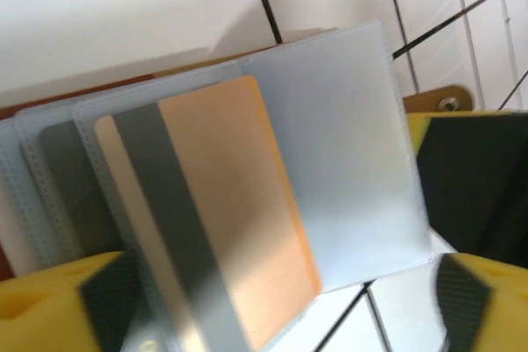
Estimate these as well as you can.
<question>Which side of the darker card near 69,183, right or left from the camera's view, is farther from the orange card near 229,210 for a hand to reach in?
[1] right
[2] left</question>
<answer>[2]</answer>
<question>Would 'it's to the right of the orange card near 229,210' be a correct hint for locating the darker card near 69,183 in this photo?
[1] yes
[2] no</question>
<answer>[2]</answer>
